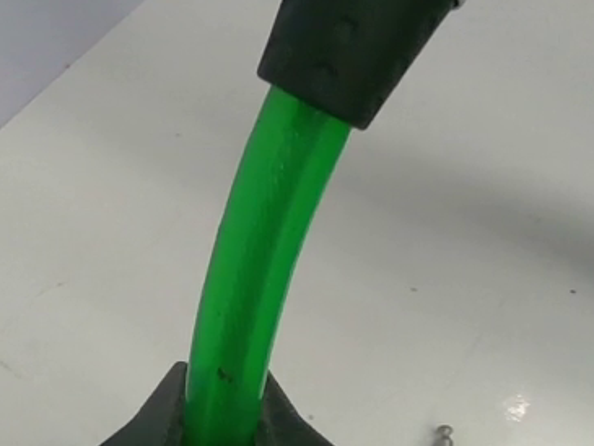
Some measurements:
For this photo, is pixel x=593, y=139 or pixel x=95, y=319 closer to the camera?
pixel x=95, y=319
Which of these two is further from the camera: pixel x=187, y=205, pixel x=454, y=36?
pixel x=454, y=36
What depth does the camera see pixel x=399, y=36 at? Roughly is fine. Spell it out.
eight centimetres
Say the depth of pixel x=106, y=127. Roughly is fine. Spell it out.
fifty-eight centimetres
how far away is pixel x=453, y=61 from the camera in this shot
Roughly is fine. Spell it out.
fifty-nine centimetres
